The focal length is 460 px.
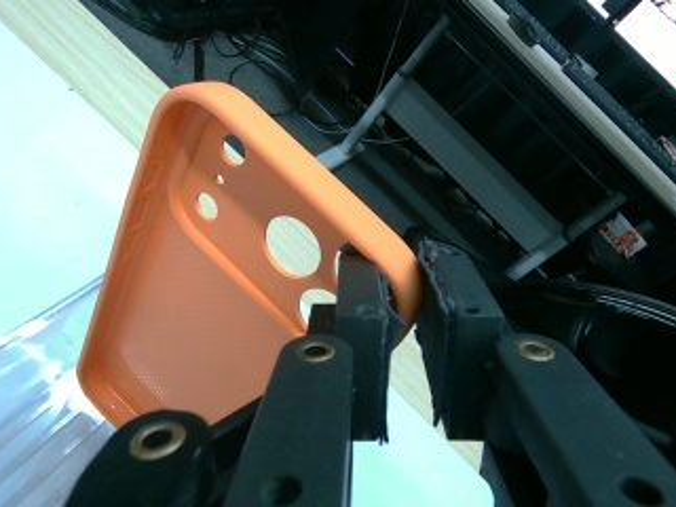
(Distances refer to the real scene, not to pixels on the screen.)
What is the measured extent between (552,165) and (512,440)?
1713 millimetres

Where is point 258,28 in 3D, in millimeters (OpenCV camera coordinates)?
(-321, -920, 1884)

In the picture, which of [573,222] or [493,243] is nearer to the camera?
[573,222]

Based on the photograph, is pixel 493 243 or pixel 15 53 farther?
pixel 493 243

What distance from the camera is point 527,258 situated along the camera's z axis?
62.46 inches

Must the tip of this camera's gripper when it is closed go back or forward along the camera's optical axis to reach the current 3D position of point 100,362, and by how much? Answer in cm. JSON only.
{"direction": "forward", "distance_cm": 6.6}

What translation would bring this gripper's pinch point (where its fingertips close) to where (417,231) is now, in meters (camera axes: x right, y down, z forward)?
(0.149, -0.052, 0.822)

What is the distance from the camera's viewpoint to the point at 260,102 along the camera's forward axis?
1.65 m

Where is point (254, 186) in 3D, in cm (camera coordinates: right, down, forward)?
(-1.7, -1.4, 9.7)

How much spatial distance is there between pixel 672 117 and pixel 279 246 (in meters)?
1.43

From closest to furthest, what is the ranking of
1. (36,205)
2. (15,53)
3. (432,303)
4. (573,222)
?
1. (432,303)
2. (36,205)
3. (15,53)
4. (573,222)

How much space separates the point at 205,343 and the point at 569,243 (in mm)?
1594

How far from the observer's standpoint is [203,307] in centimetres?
12.8

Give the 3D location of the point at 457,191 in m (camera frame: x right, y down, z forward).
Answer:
(0.524, -0.273, 1.987)

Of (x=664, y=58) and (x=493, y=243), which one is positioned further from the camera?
(x=493, y=243)

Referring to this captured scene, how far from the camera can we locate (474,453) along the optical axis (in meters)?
0.32

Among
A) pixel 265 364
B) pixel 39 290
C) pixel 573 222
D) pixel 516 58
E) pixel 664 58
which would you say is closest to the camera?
pixel 265 364

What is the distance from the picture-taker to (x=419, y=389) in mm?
339

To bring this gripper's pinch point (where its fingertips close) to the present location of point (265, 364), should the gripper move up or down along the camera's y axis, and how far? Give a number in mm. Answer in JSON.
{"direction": "down", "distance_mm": 25}

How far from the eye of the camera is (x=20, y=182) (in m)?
0.26

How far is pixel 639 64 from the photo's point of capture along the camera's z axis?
119.0 centimetres

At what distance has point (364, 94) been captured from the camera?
1889mm

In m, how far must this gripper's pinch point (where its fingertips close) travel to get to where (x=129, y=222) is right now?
0.07

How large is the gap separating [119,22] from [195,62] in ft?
0.81

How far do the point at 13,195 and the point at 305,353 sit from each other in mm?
248

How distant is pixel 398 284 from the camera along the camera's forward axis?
0.09 meters

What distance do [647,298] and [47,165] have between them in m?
0.51
